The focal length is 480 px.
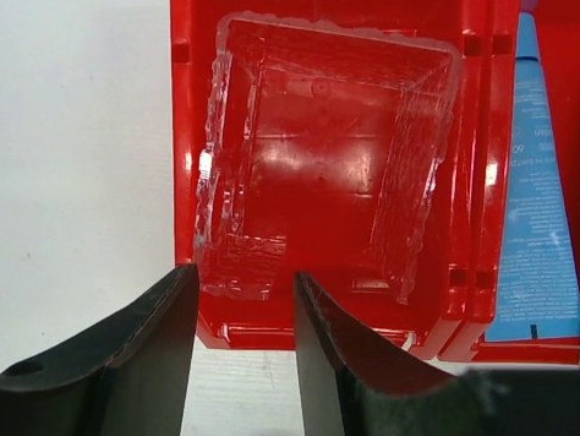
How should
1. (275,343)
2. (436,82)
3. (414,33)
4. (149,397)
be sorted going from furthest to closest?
(275,343)
(414,33)
(436,82)
(149,397)

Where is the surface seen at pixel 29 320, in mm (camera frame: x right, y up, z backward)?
(-167, -66, -297)

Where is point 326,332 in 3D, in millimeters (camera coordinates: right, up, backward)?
(7, -22, -93)

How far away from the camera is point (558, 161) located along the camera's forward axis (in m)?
0.25

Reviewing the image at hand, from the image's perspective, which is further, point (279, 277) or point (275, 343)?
point (279, 277)

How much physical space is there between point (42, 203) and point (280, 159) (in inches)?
5.90

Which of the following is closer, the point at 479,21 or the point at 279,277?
the point at 479,21

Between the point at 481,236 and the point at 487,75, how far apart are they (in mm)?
61

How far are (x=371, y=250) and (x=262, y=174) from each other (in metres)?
0.07

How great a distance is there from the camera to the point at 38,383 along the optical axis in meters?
0.06

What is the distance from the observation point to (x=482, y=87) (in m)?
0.18

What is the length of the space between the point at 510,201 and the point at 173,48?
0.16 meters

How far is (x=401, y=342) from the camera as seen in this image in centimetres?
23.6

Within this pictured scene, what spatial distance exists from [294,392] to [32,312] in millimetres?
173

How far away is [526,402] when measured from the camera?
1.29 inches

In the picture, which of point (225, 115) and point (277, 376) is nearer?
point (225, 115)

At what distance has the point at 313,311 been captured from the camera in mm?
106

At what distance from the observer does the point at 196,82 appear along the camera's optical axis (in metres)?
0.19

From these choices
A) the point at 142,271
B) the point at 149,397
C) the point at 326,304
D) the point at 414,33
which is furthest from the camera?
the point at 142,271

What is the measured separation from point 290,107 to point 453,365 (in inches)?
6.69

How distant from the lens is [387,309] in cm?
24.9

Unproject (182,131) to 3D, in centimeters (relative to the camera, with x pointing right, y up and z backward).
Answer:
(-4.4, 3.5, -19.4)

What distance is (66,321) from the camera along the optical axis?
11.61 inches
